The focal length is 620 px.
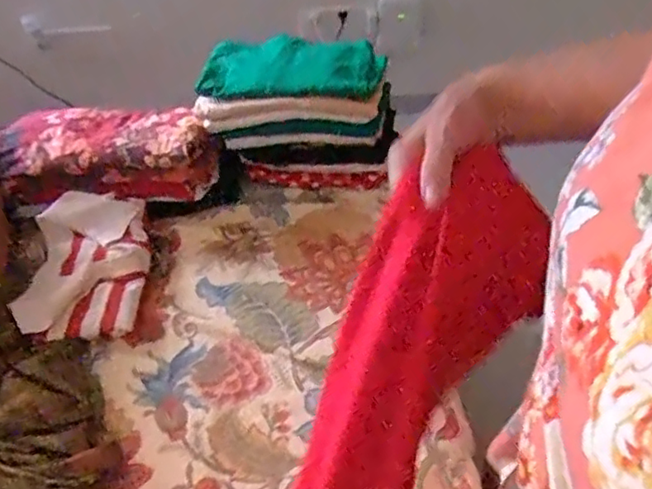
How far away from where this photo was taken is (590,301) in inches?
10.62

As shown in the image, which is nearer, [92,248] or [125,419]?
[125,419]

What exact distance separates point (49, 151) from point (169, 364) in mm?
347

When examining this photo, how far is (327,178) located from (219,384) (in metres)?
0.36

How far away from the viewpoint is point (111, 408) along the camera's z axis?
717mm

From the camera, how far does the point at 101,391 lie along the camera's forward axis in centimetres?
72.9

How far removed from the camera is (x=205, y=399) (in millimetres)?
730

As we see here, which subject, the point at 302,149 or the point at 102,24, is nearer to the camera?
the point at 302,149

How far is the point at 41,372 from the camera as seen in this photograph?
727mm

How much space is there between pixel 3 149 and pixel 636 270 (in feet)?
2.77

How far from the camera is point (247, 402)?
727mm

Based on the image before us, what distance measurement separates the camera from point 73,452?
2.178 feet

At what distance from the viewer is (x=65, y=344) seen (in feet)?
2.48

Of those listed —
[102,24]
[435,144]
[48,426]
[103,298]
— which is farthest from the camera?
[102,24]

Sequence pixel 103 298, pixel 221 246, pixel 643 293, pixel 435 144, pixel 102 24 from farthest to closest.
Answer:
pixel 102 24, pixel 221 246, pixel 103 298, pixel 435 144, pixel 643 293

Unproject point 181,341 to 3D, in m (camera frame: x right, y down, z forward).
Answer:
(-0.184, 0.124, 0.786)

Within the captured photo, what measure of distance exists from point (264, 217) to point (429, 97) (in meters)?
1.06

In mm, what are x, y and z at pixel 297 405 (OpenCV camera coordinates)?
(-34, 189, 720)

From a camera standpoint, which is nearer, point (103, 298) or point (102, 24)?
point (103, 298)

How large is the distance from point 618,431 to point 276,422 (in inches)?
20.68

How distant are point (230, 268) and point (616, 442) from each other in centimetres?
67.3

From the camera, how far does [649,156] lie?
0.865 feet

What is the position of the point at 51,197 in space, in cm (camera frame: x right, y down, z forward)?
(-38.4, -6.7, 86.4)
